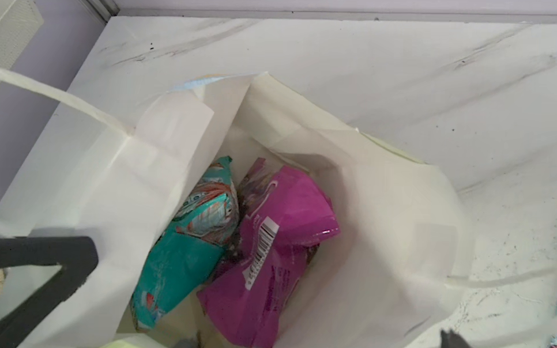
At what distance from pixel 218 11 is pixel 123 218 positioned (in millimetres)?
517

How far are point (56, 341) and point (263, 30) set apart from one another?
48.7cm

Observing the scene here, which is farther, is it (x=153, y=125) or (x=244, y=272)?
(x=244, y=272)

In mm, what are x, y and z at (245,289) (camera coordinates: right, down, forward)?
(-22, 77, 292)

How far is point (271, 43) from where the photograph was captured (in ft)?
1.87

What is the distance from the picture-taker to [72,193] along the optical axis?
0.20 m

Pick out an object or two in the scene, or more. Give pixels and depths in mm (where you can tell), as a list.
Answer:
- purple packet [276,260]: 321 mm
- teal packet [185,248]: 330 mm
- bag [396,218]

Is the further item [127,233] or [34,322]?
[127,233]

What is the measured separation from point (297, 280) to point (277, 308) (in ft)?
0.12

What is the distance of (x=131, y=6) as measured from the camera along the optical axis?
28.99 inches

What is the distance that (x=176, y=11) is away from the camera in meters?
0.69

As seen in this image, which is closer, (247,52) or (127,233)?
(127,233)

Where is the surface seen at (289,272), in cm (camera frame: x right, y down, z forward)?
(1.1, 7.5, 33.5)

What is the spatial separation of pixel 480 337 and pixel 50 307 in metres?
0.33

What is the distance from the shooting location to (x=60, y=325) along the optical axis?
0.649 feet

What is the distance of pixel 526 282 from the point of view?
1.152ft

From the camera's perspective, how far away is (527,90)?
16.47 inches

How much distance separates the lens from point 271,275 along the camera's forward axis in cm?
31.9
